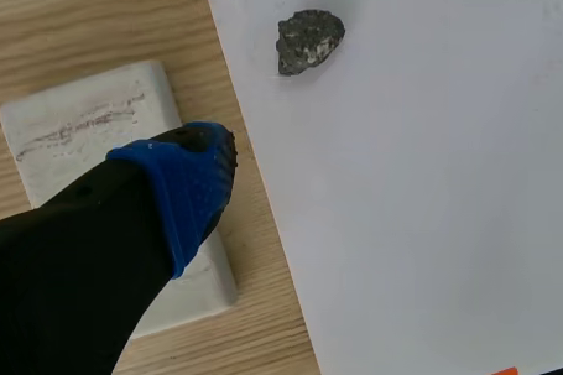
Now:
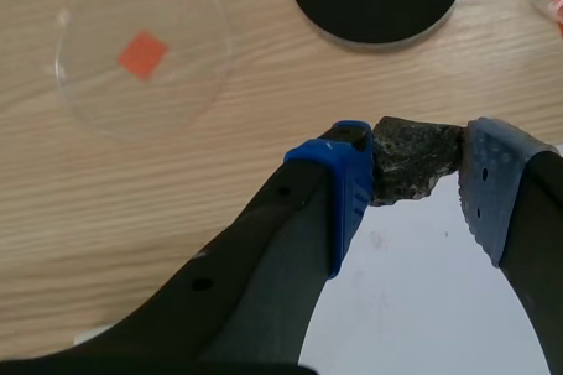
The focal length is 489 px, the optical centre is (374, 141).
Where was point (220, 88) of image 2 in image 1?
out of view
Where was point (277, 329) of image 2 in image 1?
on the gripper
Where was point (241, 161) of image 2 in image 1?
out of view
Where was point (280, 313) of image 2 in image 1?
on the gripper
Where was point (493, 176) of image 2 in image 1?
on the gripper
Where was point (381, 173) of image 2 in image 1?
moved
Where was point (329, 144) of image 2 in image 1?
on the gripper
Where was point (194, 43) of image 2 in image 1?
out of view
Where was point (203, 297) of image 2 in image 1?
on the gripper
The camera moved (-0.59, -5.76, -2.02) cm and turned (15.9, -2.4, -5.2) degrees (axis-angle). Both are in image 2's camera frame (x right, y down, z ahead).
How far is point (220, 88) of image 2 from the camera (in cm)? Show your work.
Match in image 1: out of view, so can't triangulate
Estimated depth ≈ 24.0 cm
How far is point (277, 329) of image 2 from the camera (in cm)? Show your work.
Match in image 1: it moves with the camera, so can't triangulate
Estimated depth ≈ 8.8 cm
